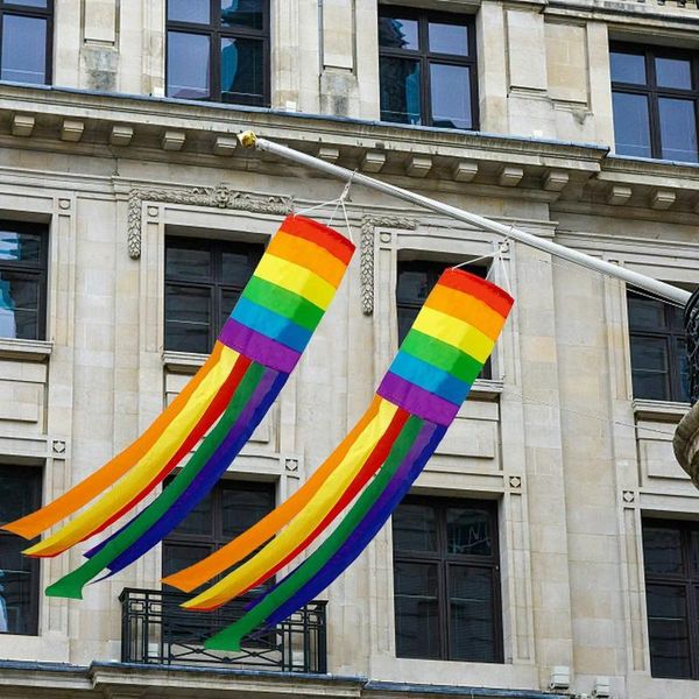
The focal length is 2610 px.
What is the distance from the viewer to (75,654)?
3278 cm

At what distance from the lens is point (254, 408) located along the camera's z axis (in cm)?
2945

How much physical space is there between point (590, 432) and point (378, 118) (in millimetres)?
5289

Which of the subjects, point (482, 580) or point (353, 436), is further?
point (482, 580)

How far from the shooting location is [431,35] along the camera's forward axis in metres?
37.8

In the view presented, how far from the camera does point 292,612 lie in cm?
3031

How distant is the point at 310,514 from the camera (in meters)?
29.5

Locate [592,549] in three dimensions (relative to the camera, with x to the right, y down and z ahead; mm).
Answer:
(3275, 2694, 35250)

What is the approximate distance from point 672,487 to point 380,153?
6.08 metres

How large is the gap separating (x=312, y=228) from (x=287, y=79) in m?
7.53

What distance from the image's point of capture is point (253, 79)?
120 ft

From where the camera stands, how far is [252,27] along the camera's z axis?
36969 mm

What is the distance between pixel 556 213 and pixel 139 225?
610cm

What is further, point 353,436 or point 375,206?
point 375,206

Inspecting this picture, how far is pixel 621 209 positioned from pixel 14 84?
29.0ft

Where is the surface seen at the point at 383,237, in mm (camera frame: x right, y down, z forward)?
(473, -1548, 36000)

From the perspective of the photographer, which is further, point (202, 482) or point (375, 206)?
point (375, 206)

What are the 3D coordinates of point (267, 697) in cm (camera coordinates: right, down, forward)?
(-103, 435, 3272)

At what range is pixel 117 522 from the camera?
33500mm

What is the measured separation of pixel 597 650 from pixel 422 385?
730 centimetres

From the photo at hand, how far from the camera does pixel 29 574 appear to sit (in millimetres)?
33344
